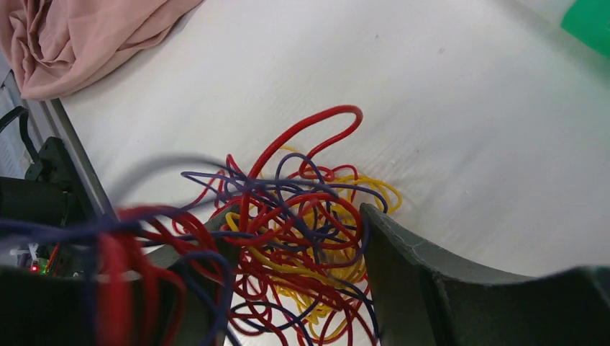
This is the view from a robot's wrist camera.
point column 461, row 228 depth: 16.7 centimeters.
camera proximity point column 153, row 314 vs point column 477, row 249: Point column 153, row 314.
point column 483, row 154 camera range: 16.8 centimeters.
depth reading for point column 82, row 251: 30.6 centimeters.
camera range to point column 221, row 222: 11.7 centimeters.
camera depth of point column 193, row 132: 27.4 centimeters.
